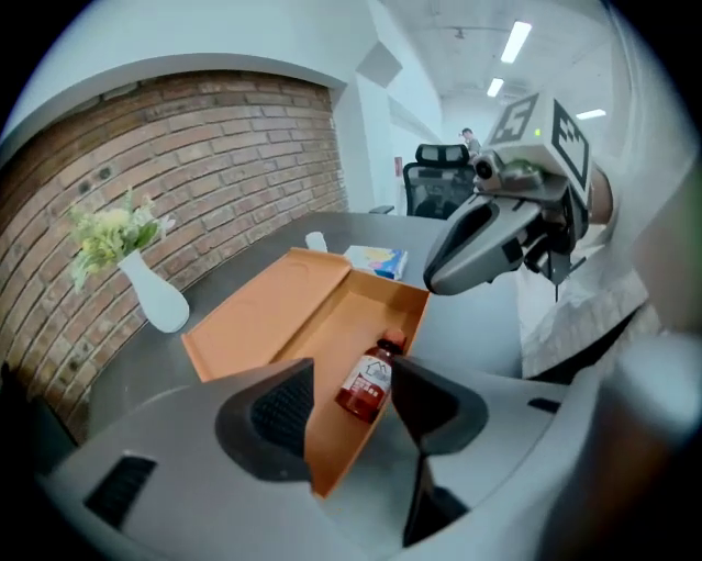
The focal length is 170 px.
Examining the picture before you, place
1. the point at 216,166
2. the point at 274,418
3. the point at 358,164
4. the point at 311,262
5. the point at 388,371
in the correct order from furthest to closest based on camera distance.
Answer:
the point at 358,164 → the point at 216,166 → the point at 311,262 → the point at 388,371 → the point at 274,418

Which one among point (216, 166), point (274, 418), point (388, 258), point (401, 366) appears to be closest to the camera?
point (274, 418)

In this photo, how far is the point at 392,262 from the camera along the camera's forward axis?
32.8cm

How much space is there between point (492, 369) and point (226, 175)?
79.9cm

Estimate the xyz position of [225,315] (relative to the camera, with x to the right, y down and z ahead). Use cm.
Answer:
(-16.9, 4.7, 19.1)

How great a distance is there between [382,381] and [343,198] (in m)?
1.058

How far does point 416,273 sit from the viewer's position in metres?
0.317

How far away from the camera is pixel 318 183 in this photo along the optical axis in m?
0.784

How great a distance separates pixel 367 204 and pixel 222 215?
2.620 ft

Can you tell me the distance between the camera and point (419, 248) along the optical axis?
391mm

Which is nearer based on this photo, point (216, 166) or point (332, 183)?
point (216, 166)

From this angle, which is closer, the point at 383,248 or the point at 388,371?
the point at 388,371

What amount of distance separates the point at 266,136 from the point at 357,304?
0.719 metres

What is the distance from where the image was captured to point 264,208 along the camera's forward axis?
582mm

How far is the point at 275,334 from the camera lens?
0.166m

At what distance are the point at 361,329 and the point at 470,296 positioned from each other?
0.198m

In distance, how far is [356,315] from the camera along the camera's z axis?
0.252 m

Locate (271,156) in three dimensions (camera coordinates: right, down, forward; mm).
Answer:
(-314, -495, 534)

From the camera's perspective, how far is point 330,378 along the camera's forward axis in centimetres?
18.2

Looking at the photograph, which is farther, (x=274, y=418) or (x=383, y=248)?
(x=383, y=248)

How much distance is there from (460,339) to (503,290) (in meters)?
0.161

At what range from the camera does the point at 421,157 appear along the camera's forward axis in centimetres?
90.4

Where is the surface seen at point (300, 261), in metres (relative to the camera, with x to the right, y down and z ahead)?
(-0.086, -0.032, 0.276)
